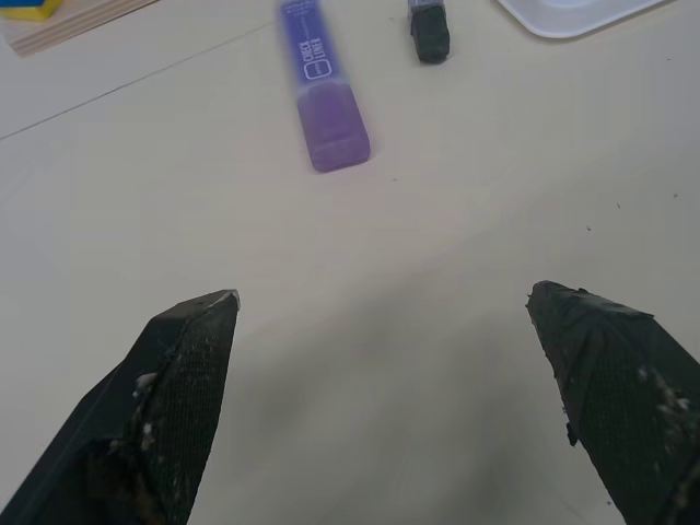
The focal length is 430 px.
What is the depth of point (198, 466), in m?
0.074
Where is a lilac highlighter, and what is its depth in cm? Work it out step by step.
Pixel: (329, 112)
Edge pixels: (297, 88), (345, 76)
Apparent size = √((345 − 297)² + (88 − 76)²) = 49 px
True size ≈ 2.3 cm
Depth = focal length × true size ÷ apparent size = 430 × 2.3 ÷ 49 = 20.2 cm
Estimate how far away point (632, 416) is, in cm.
6.7
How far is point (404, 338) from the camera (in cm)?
14.4
